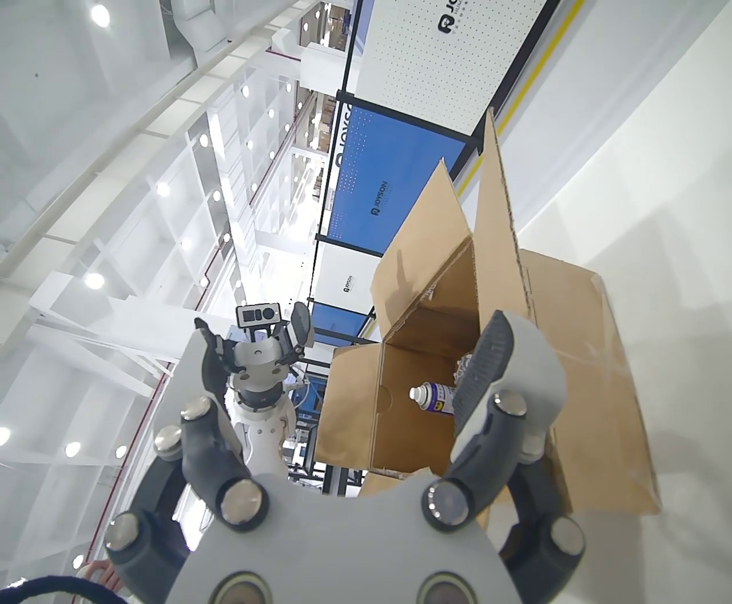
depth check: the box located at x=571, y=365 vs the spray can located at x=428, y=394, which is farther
the spray can
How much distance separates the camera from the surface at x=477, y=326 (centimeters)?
43 cm
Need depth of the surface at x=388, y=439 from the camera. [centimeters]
45 cm
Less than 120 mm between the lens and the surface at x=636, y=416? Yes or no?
no
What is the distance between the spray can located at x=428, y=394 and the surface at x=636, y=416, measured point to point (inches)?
9 in
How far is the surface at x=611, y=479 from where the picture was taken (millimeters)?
193 mm
